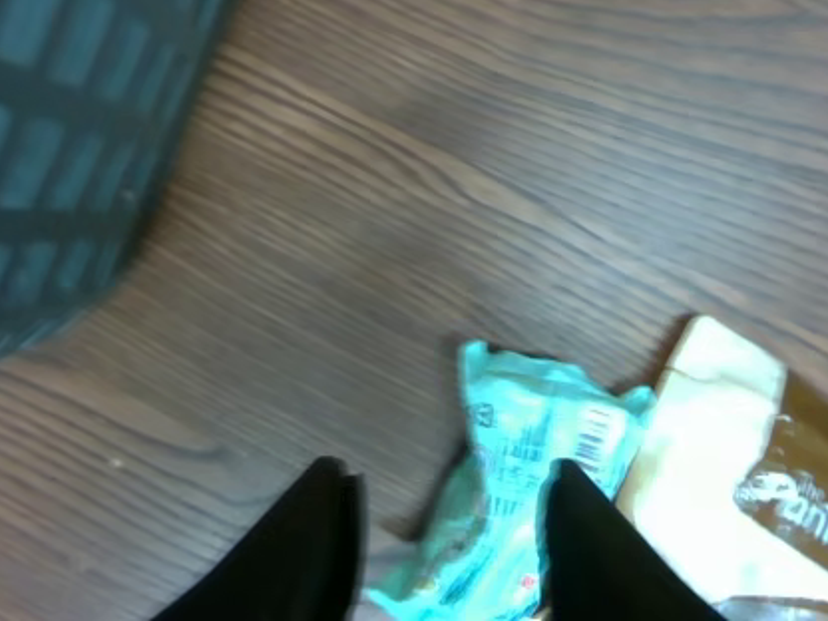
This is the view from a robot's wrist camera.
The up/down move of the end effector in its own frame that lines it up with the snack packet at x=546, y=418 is 0.090 metres down.
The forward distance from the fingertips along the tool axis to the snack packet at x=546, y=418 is 0.126 metres.
